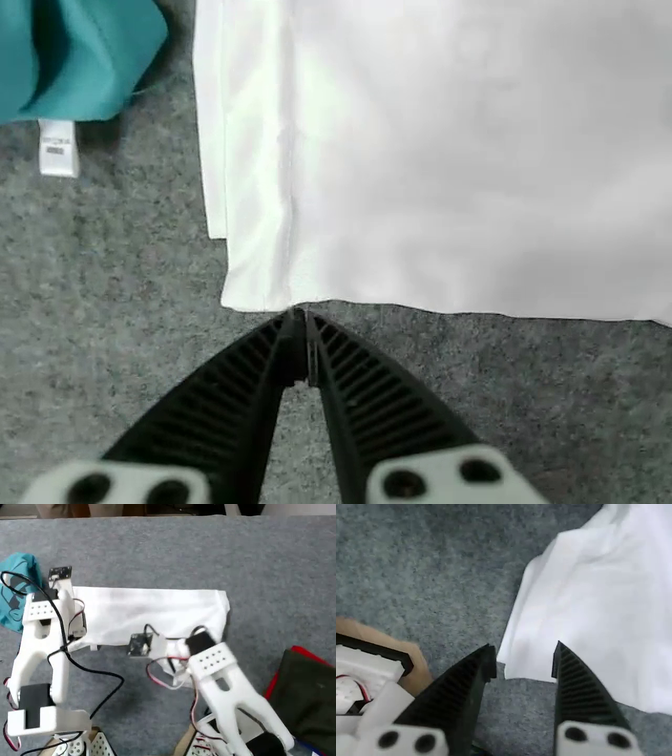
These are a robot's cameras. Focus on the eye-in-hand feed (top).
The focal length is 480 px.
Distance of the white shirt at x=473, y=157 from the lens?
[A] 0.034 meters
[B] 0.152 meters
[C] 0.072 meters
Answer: B
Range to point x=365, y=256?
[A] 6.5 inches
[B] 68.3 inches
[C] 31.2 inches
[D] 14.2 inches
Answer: A
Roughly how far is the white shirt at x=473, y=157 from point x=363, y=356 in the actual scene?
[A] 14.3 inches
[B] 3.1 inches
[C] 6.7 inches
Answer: B
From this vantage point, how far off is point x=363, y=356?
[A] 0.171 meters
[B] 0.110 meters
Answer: B
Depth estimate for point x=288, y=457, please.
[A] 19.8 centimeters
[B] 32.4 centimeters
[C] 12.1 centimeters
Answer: A
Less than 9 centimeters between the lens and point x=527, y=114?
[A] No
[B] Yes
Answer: A
